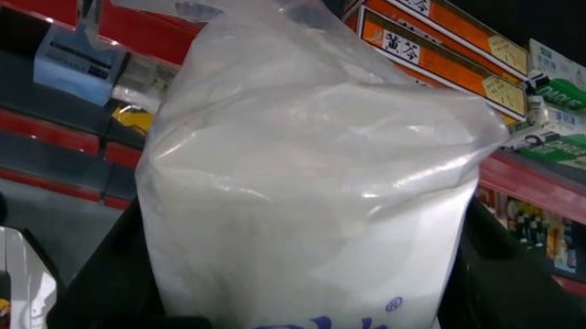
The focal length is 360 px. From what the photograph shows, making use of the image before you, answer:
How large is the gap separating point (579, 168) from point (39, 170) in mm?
1072

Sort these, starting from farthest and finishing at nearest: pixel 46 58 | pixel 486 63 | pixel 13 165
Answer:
pixel 13 165
pixel 46 58
pixel 486 63

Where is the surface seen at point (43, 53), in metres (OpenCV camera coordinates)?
(-0.400, -0.179, 0.546)

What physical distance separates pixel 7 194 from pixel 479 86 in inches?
42.51

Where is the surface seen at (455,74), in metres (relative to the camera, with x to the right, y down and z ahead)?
(0.137, -0.077, 0.315)

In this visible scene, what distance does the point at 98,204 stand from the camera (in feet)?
3.196

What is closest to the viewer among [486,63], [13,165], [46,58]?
[486,63]

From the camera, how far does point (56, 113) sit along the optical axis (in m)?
0.582

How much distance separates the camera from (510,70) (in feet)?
1.180

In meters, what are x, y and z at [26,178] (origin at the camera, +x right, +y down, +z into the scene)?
(-0.675, 0.036, 0.864)

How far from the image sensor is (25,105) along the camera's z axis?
563 millimetres

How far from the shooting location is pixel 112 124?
0.618m

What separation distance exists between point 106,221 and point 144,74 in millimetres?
550

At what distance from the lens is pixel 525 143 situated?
38.1cm

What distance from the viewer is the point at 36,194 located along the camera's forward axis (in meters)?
0.911

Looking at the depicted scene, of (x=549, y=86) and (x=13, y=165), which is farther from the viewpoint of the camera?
(x=13, y=165)

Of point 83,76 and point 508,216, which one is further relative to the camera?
point 508,216

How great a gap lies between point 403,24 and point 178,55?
7.24 inches

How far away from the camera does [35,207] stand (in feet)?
2.985

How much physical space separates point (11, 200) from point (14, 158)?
0.122 m

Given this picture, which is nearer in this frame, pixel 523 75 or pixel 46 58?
pixel 523 75

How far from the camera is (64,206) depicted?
3.071ft

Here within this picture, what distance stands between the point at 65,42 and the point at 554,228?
127.3cm
